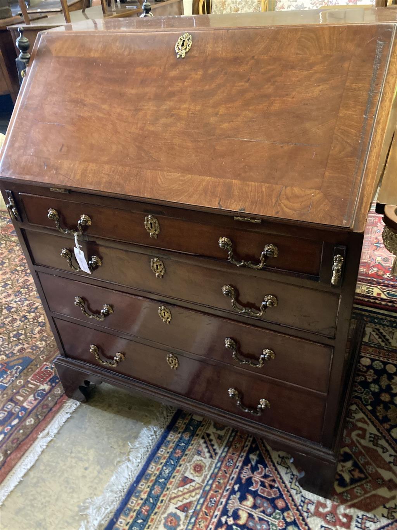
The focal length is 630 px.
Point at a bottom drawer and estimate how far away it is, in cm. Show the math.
Position in the image: (202, 380)
Edges: (60, 335), (321, 420)
Span in pixels = √((321 - 60)² + (420 - 335)²) = 274 px
Actual span ≈ 77.9 cm
Depth = focal length × actual span / span in pixels = 630 × 77.9 / 274 = 179.1 cm
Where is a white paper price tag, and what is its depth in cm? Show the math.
Position in the image: (80, 257)
Edges: (75, 234), (87, 273)
Span in pixels = √((87 - 75)² + (273 - 234)²) = 41 px
Actual span ≈ 11.2 cm
Depth = focal length × actual span / span in pixels = 630 × 11.2 / 41 = 172.1 cm
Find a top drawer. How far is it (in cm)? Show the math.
Position in the image: (180, 234)
Edges: (23, 204), (320, 259)
Span in pixels = √((320 - 23)² + (259 - 204)²) = 302 px
Actual span ≈ 72.6 cm
Depth = focal length × actual span / span in pixels = 630 × 72.6 / 302 = 151.5 cm
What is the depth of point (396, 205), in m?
1.512
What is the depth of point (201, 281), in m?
1.581
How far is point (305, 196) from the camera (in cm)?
136.0
